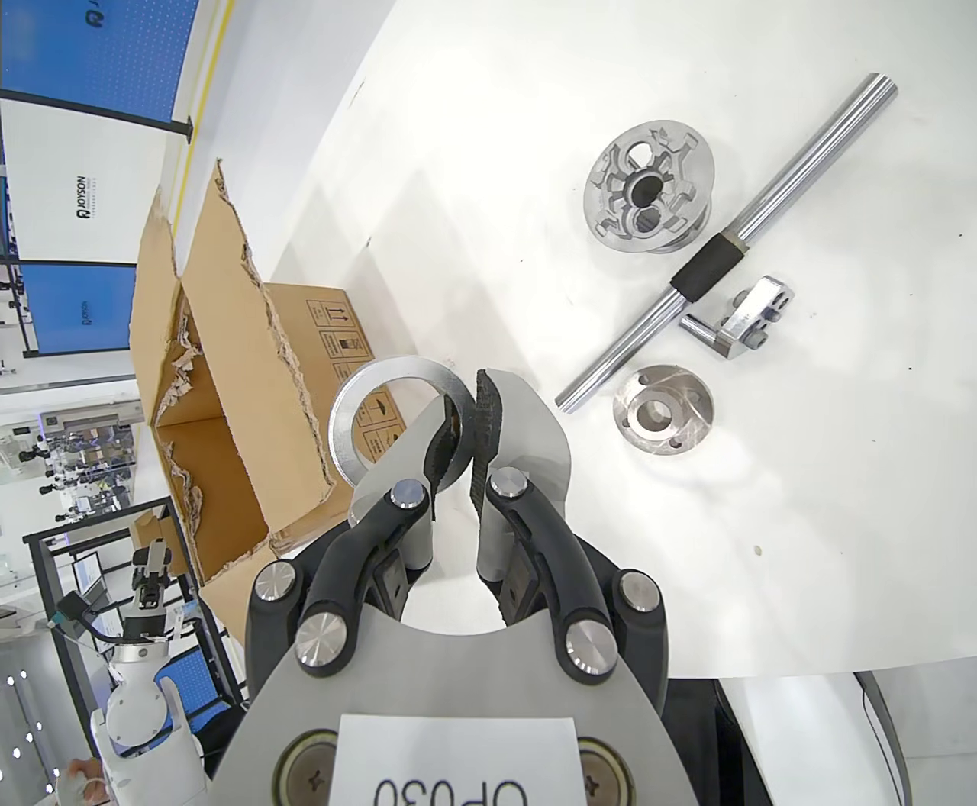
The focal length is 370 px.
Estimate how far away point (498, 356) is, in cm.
30.4
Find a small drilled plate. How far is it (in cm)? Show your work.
Pixel: (662, 407)
Endpoints: (630, 376), (697, 443)
Size in pixels = √((697 - 630)² + (443 - 376)²) = 95 px
Physical size ≈ 5.6 cm
Distance = focal length · physical size / size in pixels = 370 · 5.6 / 95 = 21.8 cm
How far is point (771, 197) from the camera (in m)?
0.163
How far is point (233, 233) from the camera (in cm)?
21.8
